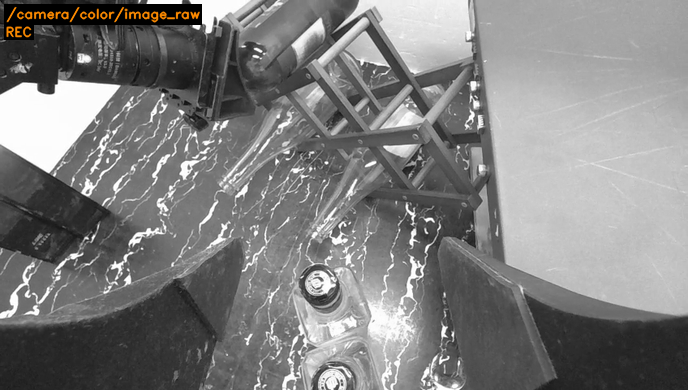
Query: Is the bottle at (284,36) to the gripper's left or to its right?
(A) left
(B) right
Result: (A)
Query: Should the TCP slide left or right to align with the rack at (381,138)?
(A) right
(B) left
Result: (A)
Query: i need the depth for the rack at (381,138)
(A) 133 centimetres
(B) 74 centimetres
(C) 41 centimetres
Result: (C)
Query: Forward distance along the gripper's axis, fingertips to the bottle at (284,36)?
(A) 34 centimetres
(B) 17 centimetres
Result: (A)
